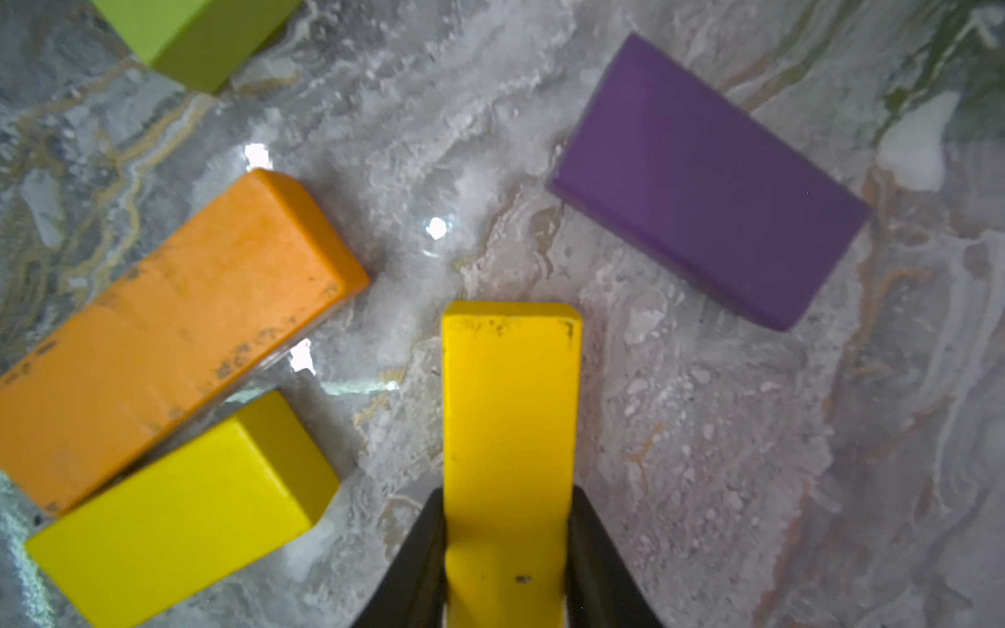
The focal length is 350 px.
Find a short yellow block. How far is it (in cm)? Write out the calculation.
Pixel: (179, 511)
Endpoints: (152, 464), (221, 579)
Size in the image = sqrt((221 - 152)^2 + (579 - 464)^2) = 134 px
Real size: about 3.0 cm
Distance from the camera = focal length * real size / size in the image = 350 * 3.0 / 134 = 7.8 cm
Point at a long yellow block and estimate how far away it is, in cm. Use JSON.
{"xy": [511, 402], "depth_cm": 7.6}
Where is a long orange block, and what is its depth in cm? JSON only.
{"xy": [174, 326], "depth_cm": 7.2}
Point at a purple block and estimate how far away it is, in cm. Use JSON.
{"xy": [707, 179], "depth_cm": 7.0}
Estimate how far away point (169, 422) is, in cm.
7.6
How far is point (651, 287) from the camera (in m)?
0.088
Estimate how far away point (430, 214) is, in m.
0.084
